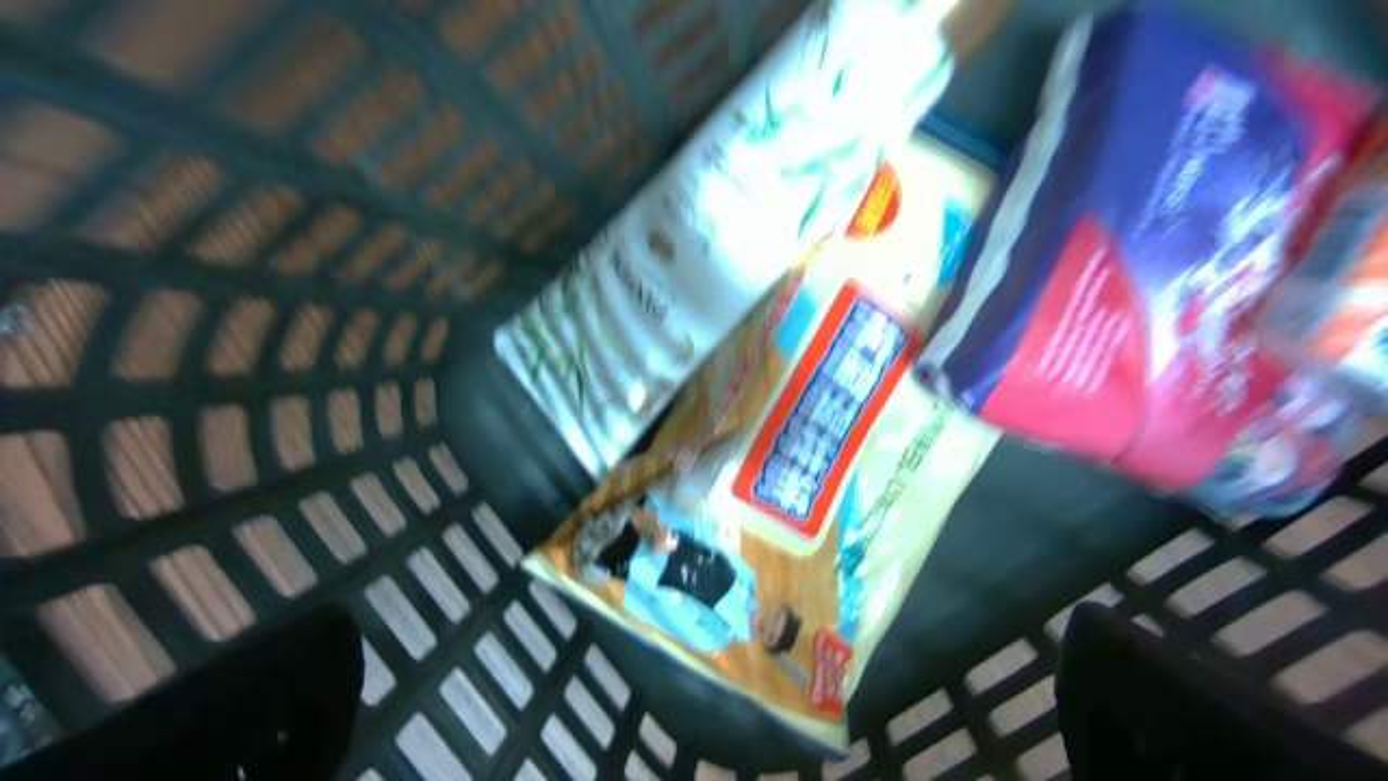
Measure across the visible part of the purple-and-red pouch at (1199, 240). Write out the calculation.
Real size ≈ 12.6 cm
Endpoints: (1110, 464), (1273, 58)
Size in the image = sqrt((1273 - 1110)^2 + (464 - 58)^2) = 437 px
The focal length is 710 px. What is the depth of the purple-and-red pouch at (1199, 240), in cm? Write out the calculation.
Distance = focal length * real size / size in the image = 710 * 12.6 / 437 = 20.5 cm
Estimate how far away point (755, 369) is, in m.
0.251
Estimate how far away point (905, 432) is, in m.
0.261
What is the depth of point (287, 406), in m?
0.202
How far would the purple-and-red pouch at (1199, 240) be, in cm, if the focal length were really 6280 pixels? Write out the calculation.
Distance = focal length * real size / size in the image = 6280 * 12.6 / 437 = 181.1 cm
